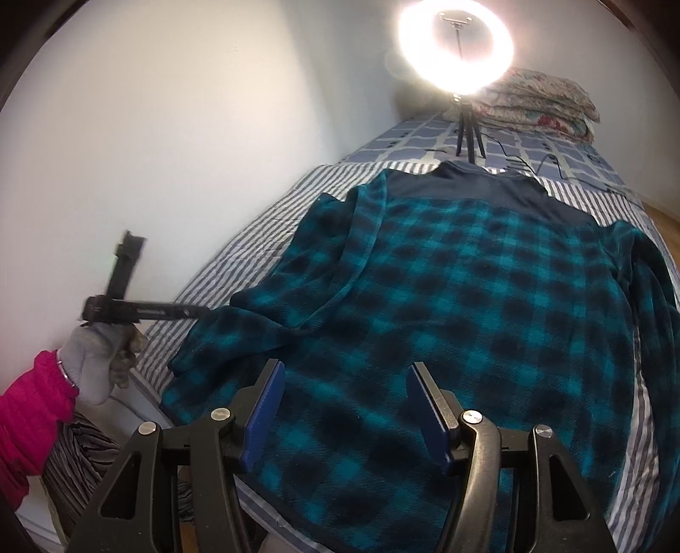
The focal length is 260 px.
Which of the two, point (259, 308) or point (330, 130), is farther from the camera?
point (330, 130)

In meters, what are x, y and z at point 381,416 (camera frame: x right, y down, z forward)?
(0.039, 0.112, 0.218)

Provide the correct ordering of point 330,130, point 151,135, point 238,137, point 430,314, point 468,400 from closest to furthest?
point 468,400 < point 430,314 < point 151,135 < point 238,137 < point 330,130

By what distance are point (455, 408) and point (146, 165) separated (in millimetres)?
587

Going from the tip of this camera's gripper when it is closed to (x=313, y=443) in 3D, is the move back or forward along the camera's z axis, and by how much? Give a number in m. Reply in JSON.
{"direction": "forward", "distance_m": 0.083}

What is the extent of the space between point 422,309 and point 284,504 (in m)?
0.250

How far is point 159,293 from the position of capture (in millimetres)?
478

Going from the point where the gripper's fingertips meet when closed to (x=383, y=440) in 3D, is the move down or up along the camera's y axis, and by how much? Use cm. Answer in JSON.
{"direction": "down", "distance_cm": 9.0}

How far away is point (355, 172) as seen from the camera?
64.7cm

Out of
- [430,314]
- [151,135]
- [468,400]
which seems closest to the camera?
[468,400]

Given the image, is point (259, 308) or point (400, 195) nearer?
point (259, 308)

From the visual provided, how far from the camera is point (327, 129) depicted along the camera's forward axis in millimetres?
742

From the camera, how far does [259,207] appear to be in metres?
0.645

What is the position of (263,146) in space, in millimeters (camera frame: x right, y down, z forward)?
(-194, -381, 587)

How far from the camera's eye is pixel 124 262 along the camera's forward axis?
0.275 metres

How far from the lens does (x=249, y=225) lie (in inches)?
23.36

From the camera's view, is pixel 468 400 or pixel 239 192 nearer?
pixel 468 400

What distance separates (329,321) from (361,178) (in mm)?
449

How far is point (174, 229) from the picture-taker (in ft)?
1.548

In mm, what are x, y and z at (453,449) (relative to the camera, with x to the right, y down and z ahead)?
(35, 48, 65)

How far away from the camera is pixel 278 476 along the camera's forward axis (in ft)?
0.637

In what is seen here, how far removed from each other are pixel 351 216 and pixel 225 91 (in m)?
0.443

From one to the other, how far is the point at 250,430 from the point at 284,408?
183 mm

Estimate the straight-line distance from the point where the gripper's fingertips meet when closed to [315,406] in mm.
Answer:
132

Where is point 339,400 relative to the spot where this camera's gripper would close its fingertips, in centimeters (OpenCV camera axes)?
(0.0, 6.5, 10.6)

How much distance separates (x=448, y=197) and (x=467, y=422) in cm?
46.3

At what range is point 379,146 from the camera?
83.5 centimetres
